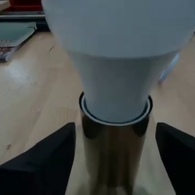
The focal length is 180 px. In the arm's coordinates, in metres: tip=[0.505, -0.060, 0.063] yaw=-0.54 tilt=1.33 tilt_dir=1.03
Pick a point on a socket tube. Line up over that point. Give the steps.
Socket tube: at (114, 143)
Going straight down, the gripper lands at: (111, 181)
Offset right in the image ~ -0.002 m
Offset up in the image ~ -0.015 m, ignoring height (the point only appears above the landing spot because of the viewpoint)
Image right, in the arm's axes = (cos(yaw), sin(yaw)) = (cos(-0.54), sin(-0.54)) = (0.858, -0.514)
Image up, in the arm's axes = (-sin(yaw), cos(yaw)) = (0.514, 0.858)
Move = offset right * image right + offset up * image up = -0.002 * (0.858, -0.514) + (-0.015) * (0.514, 0.858) = (-0.009, -0.012) m
New position = tip + move = (0.505, -0.060) + (-0.009, -0.012) = (0.496, -0.072) m
Length of the move = sqrt((-0.009)**2 + (-0.012)**2) = 0.015 m
Already lined up (within 0.02 m)? 0.015 < 0.02, so yes
